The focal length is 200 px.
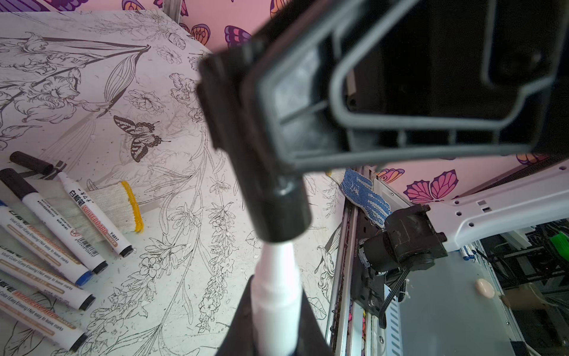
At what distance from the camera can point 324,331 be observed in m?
0.062

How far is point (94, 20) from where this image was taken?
0.418m

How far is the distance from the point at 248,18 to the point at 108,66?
0.358 meters

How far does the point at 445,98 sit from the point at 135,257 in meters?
0.307

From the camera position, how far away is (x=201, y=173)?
0.349 metres

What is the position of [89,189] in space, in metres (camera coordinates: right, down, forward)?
(-0.238, 0.018, 0.255)

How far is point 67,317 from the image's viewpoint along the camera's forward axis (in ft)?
0.630

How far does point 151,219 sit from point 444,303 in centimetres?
65.3

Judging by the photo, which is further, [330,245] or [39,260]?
[330,245]

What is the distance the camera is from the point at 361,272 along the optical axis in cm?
38.8

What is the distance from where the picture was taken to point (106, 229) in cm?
22.5

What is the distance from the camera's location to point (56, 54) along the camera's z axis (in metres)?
0.333

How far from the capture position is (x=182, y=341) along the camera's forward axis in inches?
8.74

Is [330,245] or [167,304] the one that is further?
[330,245]

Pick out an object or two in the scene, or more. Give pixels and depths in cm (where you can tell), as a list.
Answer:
- black pen cap [279,212]
- white pen [276,276]
- loose black cap [30,163]
- yellow cuff [116,206]: 25.2 cm

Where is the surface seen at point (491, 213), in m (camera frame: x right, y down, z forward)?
(0.302, 0.051, 0.277)

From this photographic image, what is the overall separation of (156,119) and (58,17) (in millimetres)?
271

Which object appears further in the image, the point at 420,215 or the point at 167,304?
the point at 420,215
